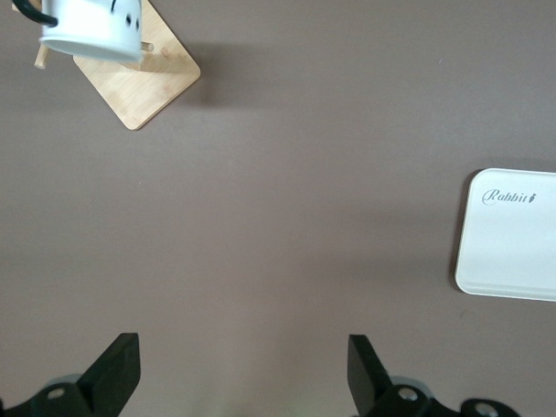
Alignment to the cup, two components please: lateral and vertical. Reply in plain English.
Shift 145 mm left and 222 mm up.
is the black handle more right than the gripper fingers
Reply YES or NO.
NO
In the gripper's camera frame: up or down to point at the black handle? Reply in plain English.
Head up to aim at the black handle.
